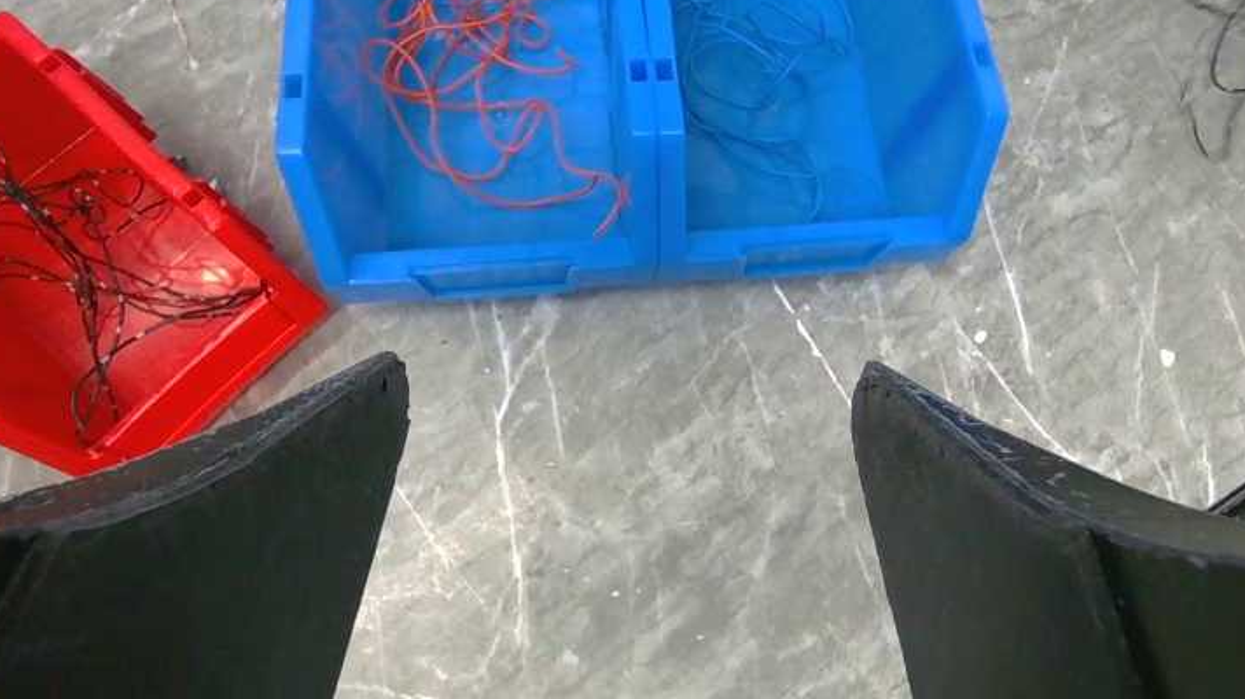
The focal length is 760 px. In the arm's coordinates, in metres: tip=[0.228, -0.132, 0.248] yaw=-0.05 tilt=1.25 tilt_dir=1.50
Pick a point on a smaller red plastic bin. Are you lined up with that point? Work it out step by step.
Smaller red plastic bin: pixel (6, 350)
Going straight down, the gripper lands at: (609, 490)
Error right in the image ≈ -0.272 m
Error up in the image ≈ 0.050 m
Image right, in the arm's axes = (cos(yaw), sin(yaw)) = (cos(-0.05), sin(-0.05)) = (0.999, -0.050)
Image up, in the arm's axes = (-sin(yaw), cos(yaw)) = (0.050, 0.999)
Move = error right · image right + error up · image up = -0.272 · (0.999, -0.050) + 0.050 · (0.050, 0.999) = (-0.269, 0.064) m
Target = tip + move = (0.228, -0.132) + (-0.269, 0.064) = (-0.041, -0.068) m
Length of the move = √((-0.269)² + 0.064²) = 0.277 m
Lined up (within 0.02 m)? 0.277 ≥ 0.02, so no
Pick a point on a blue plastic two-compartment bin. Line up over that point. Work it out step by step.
Blue plastic two-compartment bin: pixel (892, 121)
Going straight down, the gripper lands at: (609, 490)
Error right in the image ≈ 0.147 m
Error up in the image ≈ 0.196 m
Image right, in the arm's axes = (cos(yaw), sin(yaw)) = (cos(-0.05), sin(-0.05)) = (0.999, -0.050)
Image up, in the arm's axes = (-sin(yaw), cos(yaw)) = (0.050, 0.999)
Move = error right · image right + error up · image up = 0.147 · (0.999, -0.050) + 0.196 · (0.050, 0.999) = (0.157, 0.188) m
Target = tip + move = (0.228, -0.132) + (0.157, 0.188) = (0.385, 0.056) m
Length of the move = √(0.157² + 0.188²) = 0.245 m
Lined up before moving (within 0.02 m)? 0.245 ≥ 0.02, so no
